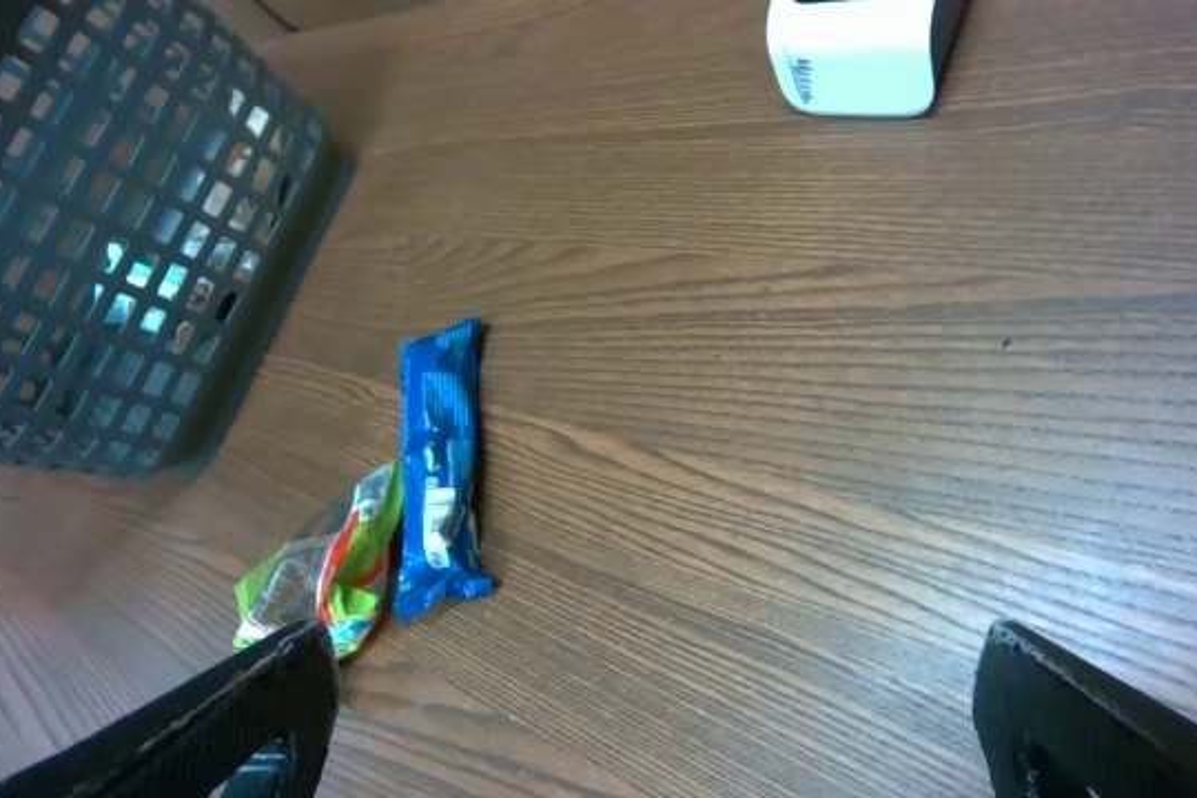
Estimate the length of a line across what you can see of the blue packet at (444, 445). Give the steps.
Physical size ≈ 17.0 cm
Endpoints: (444, 333), (444, 597)
Size in pixels = 597 - 333 = 264 px
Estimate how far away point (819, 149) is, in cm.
41.6
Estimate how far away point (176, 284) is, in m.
0.55
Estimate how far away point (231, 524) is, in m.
0.57
